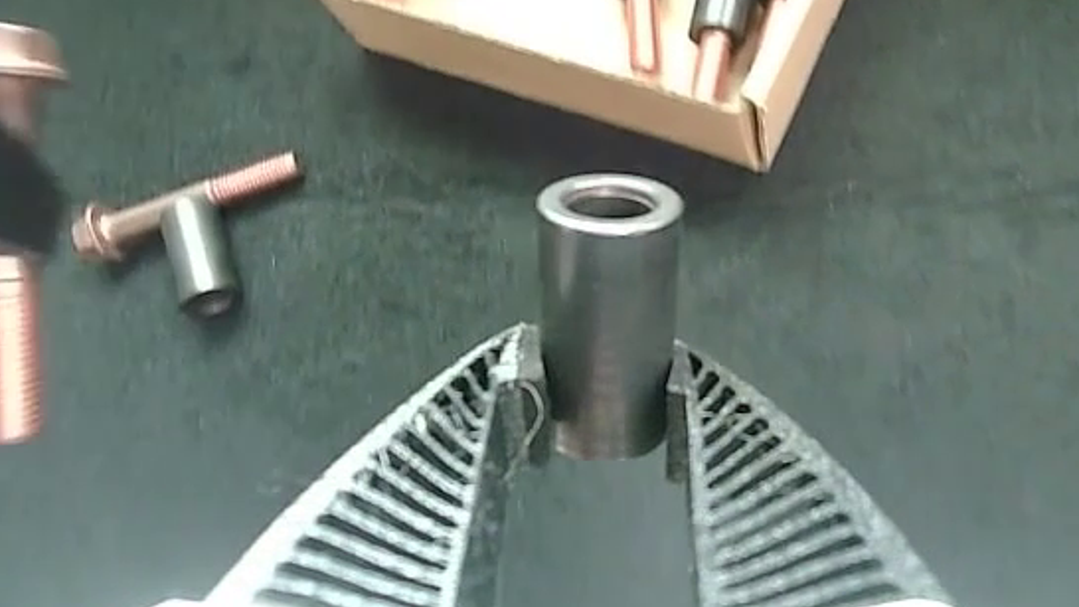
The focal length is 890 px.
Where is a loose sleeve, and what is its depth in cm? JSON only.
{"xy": [196, 256], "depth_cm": 28.3}
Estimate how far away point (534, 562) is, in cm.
24.1
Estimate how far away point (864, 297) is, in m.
0.247
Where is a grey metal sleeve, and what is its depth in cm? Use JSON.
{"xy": [611, 303], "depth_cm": 11.7}
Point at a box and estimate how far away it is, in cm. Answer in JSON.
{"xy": [516, 58], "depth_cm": 26.7}
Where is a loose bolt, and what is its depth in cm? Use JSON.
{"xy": [139, 222], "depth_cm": 29.6}
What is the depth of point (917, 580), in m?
0.085
